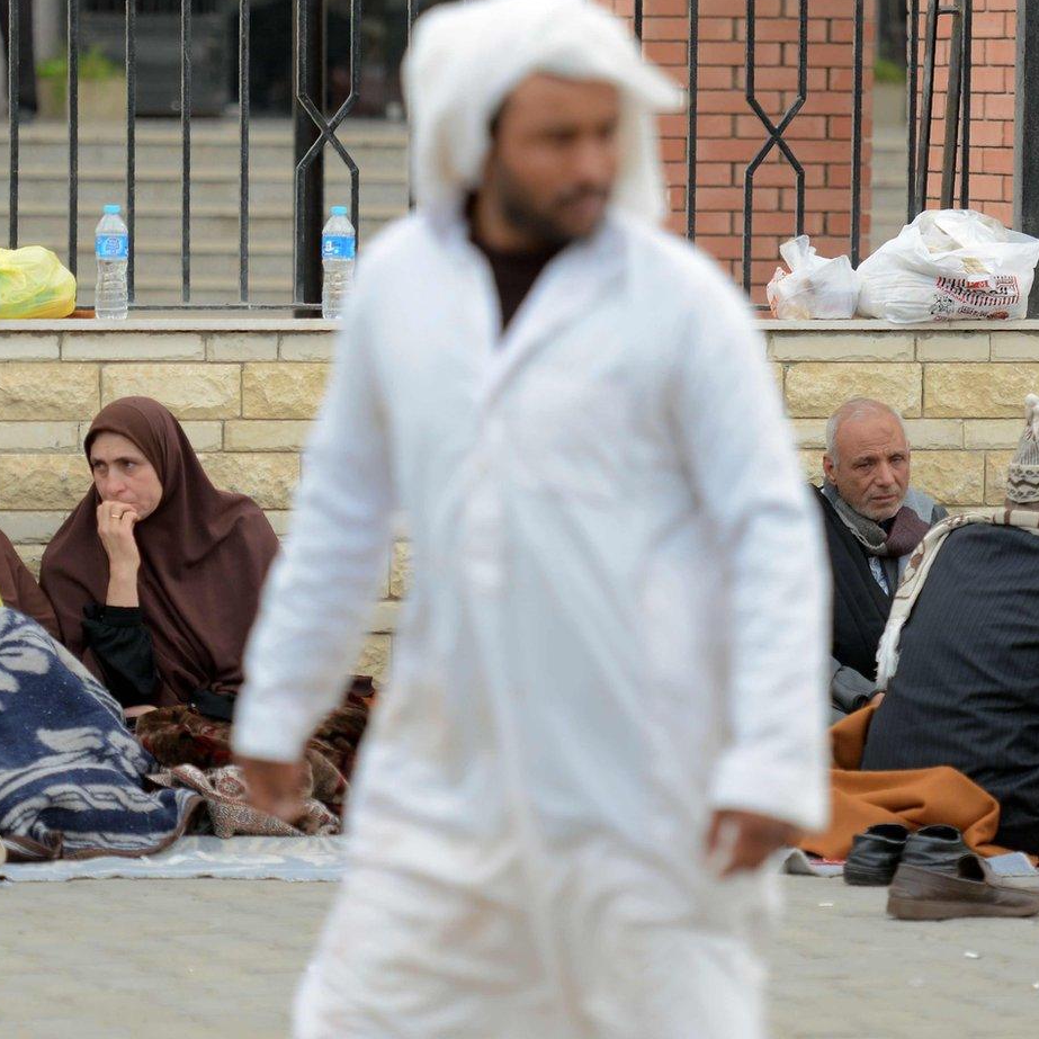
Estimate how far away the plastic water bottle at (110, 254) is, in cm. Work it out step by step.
Opposite edges: (112, 203), (112, 319)
Actual size across the view ≈ 29.3 cm
Apparent size = 319 - 203 = 116 px
Focal length ≈ 5730 px
Depth = focal length * actual size / apparent size = 5730 * 29.3 / 116 = 1447.3 cm
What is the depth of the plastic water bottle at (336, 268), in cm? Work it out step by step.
Opposite edges: (336, 205), (336, 317)
Actual size across the view ≈ 28.7 cm
Apparent size = 317 - 205 = 112 px
Depth = focal length * actual size / apparent size = 5730 * 28.7 / 112 = 1468.3 cm
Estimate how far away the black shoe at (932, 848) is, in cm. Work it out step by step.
Opposite edges: (901, 855), (973, 850)
Actual size across the view ≈ 14.4 cm
Apparent size = sqrt((973 - 901)^2 + (855 - 850)^2) = 72 px
Depth = focal length * actual size / apparent size = 5730 * 14.4 / 72 = 1146.0 cm
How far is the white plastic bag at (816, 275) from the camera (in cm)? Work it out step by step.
Opposite edges: (766, 286), (859, 286)
Actual size across the view ≈ 24.6 cm
Apparent size = 859 - 766 = 93 px
Depth = focal length * actual size / apparent size = 5730 * 24.6 / 93 = 1515.7 cm
